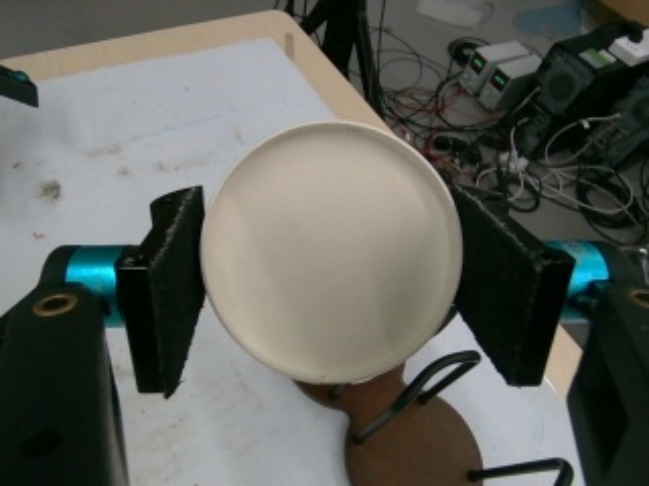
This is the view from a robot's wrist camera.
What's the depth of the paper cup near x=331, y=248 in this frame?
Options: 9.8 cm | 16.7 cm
9.8 cm
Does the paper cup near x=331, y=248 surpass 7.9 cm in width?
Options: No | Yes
No
